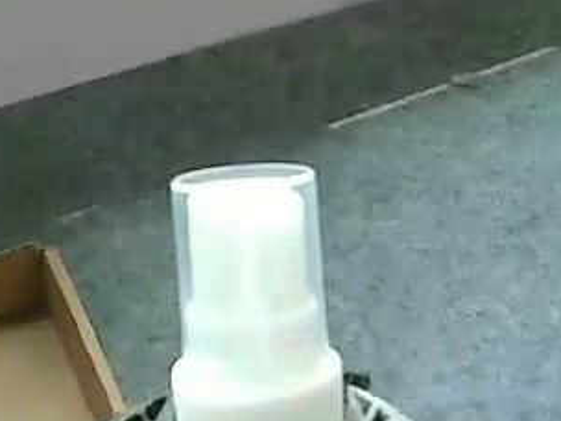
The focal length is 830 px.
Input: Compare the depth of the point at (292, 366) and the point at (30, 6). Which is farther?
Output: The point at (30, 6)
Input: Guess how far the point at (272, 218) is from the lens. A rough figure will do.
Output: Approx. 111 mm
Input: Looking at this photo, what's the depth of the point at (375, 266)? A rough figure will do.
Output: Approx. 438 mm
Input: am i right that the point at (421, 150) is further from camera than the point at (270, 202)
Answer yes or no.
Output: Yes
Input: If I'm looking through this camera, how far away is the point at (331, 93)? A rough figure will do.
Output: Approx. 526 mm
